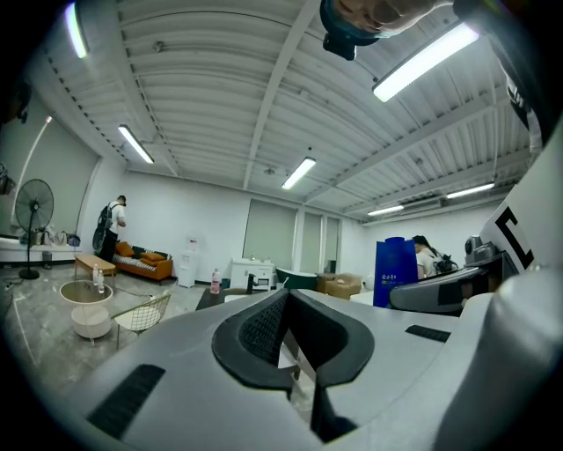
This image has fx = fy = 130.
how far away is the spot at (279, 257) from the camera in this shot 380.6 centimeters.
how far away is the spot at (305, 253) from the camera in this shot 410.6 centimeters.
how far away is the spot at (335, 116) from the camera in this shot 133.4 centimeters.
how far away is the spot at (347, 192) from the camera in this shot 322.1 centimeters.
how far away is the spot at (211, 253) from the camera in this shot 308.1 centimeters.
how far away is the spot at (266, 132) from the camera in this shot 174.9 centimeters.
